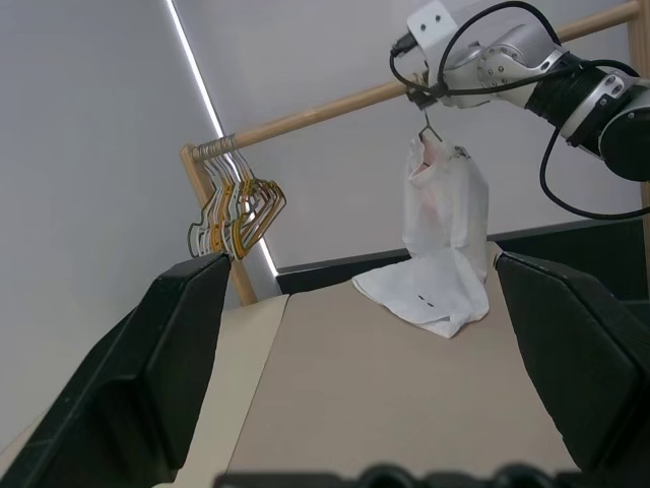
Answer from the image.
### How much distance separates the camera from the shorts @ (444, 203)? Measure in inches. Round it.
Approximately 23 inches.

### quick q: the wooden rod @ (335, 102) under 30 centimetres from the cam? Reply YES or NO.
NO.

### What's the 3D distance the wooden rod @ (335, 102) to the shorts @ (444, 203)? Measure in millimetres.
Approximately 260 millimetres.

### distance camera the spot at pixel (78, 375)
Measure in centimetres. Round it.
Approximately 6 centimetres.

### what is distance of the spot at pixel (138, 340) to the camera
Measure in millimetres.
Approximately 64 millimetres.

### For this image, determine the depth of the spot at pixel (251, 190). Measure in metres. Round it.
Approximately 0.75 metres.

